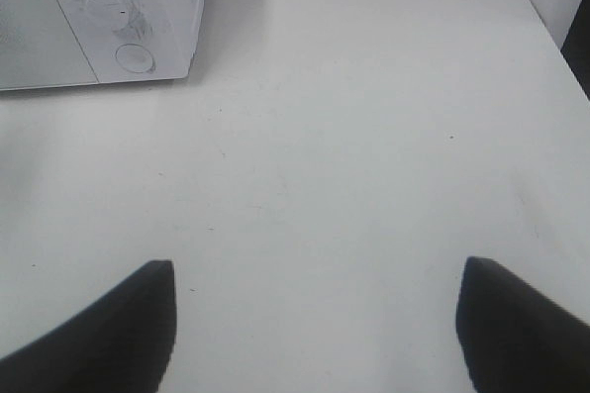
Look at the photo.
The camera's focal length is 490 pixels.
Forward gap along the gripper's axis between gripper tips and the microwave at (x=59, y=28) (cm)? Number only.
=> 38.1
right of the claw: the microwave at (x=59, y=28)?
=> no
